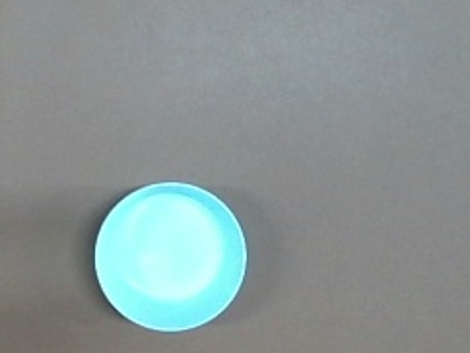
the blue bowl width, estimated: 0.12 meters
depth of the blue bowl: 0.63 meters
